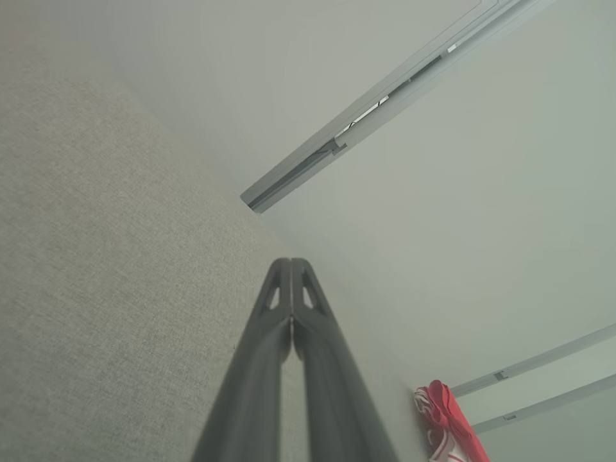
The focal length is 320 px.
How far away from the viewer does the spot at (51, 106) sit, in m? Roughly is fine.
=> 0.22 m
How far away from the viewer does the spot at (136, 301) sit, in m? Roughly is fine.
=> 0.19 m
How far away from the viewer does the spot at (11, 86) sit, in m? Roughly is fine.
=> 0.20 m
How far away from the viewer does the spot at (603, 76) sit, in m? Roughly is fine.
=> 0.53 m
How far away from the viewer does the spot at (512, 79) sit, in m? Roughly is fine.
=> 0.56 m
